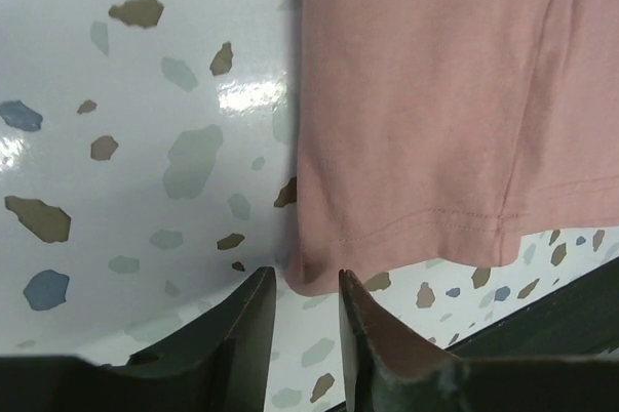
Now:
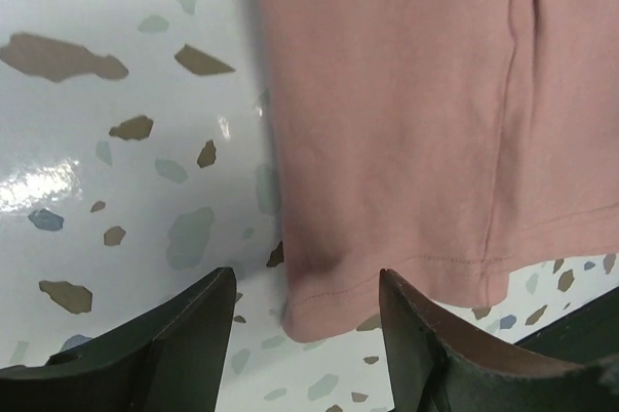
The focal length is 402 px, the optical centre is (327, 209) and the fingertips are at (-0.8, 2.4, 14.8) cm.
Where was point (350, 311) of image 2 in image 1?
[361, 264]
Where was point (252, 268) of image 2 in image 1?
[258, 205]
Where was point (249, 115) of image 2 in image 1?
[276, 17]
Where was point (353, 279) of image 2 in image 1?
[369, 226]
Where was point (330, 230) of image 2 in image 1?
[351, 169]
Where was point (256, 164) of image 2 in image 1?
[275, 81]
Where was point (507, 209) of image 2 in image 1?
[531, 161]
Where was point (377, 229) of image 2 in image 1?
[398, 171]
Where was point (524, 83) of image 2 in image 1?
[562, 21]
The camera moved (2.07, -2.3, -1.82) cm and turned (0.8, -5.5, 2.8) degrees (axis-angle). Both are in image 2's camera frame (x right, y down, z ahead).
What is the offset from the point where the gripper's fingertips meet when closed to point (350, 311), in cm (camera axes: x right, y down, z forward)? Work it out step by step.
Same point in image 1: (361, 264)
Lens distortion: small
Corrected for the turn = (361, 264) rotated by (-0.8, 5.5, -2.8) degrees = (403, 268)
Shift in x = 403 − 350 = 53 px
Pixels from centre = 403 − 327 = 76 px
Depth = (focal length × move right − pixels from centre × move ahead) ÷ shift = (402 × 2.07 − 76 × (-1.82)) ÷ 53 = (832.14 − (-138.32)) ÷ 53 = 970.46 ÷ 53 = 18.3 cm
Right of the camera = (x − centre x) × depth ÷ focal length = (350 − 327) × 18.3 ÷ 402 = 1.0 cm
Down from the camera = (y − centre y) × depth ÷ focal length = (311 − 209) × 18.3 ÷ 402 = 4.6 cm
Offset = (right, down, depth) − fingertips = (1.0, 4.6, 18.3) − (-0.8, 2.4, 14.8) = (1.8, 2.2, 3.5) cm
Between the fingers? no
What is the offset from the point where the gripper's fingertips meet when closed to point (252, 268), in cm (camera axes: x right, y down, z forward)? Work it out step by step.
Same point in image 1: (258, 205)
Lens distortion: small
Corrected for the turn = (258, 205) rotated by (-0.8, 5.5, -2.8) degrees = (297, 213)
Shift in y = 213 − 268 = -55 px
Pixels from centre = 213 − 209 = 4 px
Depth = (focal length × move down − pixels from centre × move ahead) ÷ shift = (402 × (-2.3) − 4 × (-1.82)) ÷ (-55) = (-924.6 − (-7.28)) ÷ (-55) = -917.32 ÷ (-55) = 16.7 cm
Right of the camera = (x − centre x) × depth ÷ focal length = (252 − 327) × 16.7 ÷ 402 = -3.1 cm
Down from the camera = (y − centre y) × depth ÷ focal length = (268 − 209) × 16.7 ÷ 402 = 2.5 cm
Offset = (right, down, depth) − fingertips = (-3.1, 2.5, 16.7) − (-0.8, 2.4, 14.8) = (-2.3, 0.1, 1.9) cm
Between the fingers? maybe
